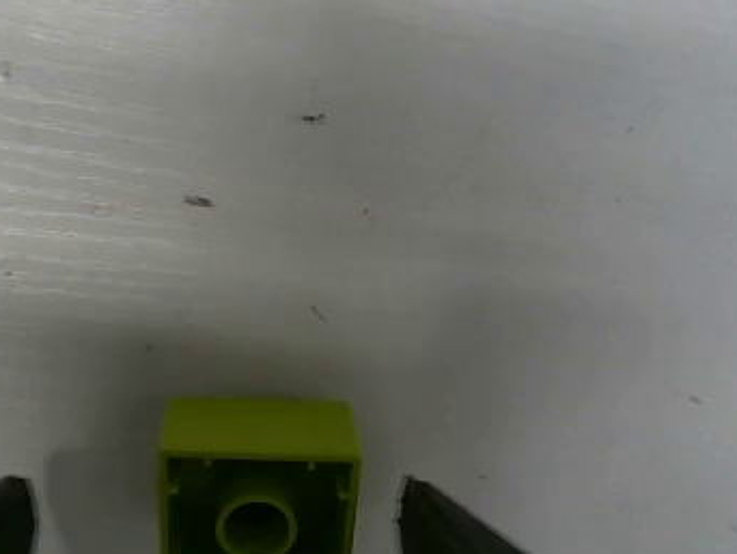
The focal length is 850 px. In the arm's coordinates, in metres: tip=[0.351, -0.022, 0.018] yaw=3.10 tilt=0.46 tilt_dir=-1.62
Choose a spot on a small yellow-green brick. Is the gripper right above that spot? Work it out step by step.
Small yellow-green brick: at (255, 507)
Going straight down, the gripper lands at: (214, 498)
Offset right in the image ≈ 0.007 m
Offset up in the image ≈ 0.001 m
Image right, in the arm's axes = (cos(yaw), sin(yaw)) = (cos(3.10), sin(3.10)) = (-0.999, 0.042)
Image up, in the arm's axes = (-sin(yaw), cos(yaw)) = (-0.042, -0.999)
Move = offset right · image right + offset up · image up = 0.007 · (-0.999, 0.042) + 0.001 · (-0.042, -0.999) = (-0.007, -0.001) m
New position = tip + move = (0.351, -0.022) + (-0.007, -0.001) = (0.344, -0.023) m
Distance to move = √((-0.007)² + (-0.001)²) = 0.007 m
Lined up (within 0.02 m)? 0.007 < 0.02, so yes
